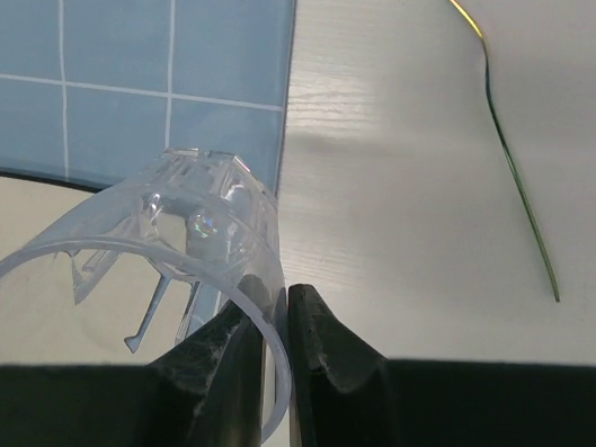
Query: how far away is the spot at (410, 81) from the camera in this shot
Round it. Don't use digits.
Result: Twenty-seven centimetres.
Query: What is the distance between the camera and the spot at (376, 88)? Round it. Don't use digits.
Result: Twenty-eight centimetres.
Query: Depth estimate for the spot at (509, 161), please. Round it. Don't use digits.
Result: Twenty-seven centimetres.
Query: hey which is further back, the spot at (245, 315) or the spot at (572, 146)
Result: The spot at (572, 146).
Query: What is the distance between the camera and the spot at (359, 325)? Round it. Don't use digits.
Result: Thirty-two centimetres.
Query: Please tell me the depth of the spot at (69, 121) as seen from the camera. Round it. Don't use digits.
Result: Thirty-two centimetres.
